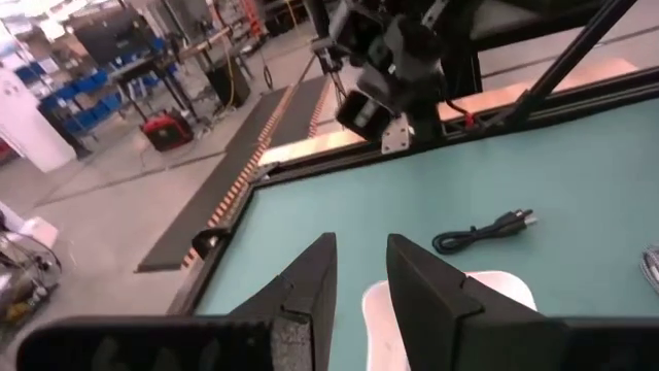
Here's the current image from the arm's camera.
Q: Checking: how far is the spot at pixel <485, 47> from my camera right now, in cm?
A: 85.3
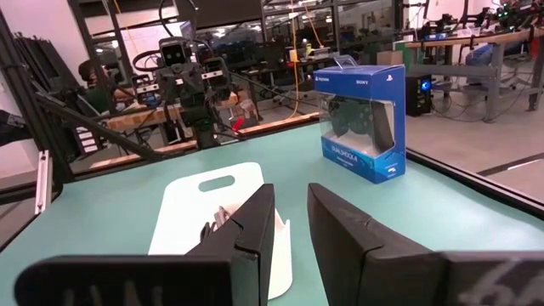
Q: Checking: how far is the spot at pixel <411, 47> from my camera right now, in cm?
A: 346.5
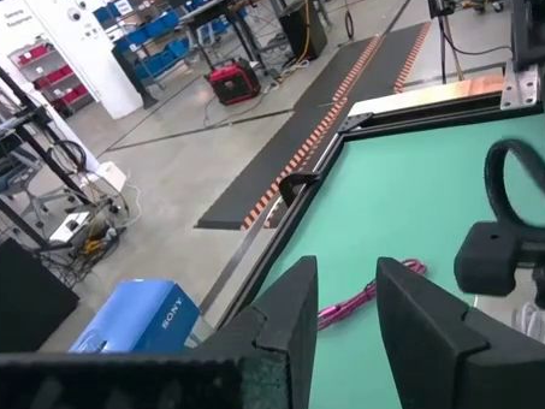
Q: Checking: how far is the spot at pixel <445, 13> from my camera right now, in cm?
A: 99.6
